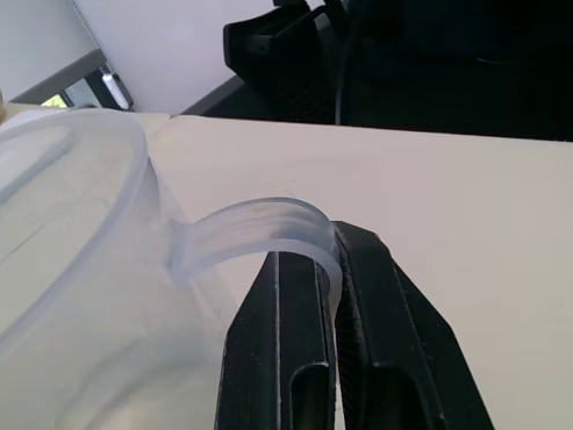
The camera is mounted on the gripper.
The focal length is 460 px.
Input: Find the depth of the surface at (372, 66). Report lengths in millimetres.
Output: about 809mm
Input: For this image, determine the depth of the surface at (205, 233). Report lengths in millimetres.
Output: about 87mm
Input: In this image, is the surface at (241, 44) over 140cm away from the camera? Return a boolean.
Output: false
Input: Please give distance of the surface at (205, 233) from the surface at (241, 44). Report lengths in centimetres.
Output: about 74cm
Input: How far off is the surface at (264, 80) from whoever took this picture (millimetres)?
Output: about 802mm
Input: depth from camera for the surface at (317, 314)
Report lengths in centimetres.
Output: about 7cm
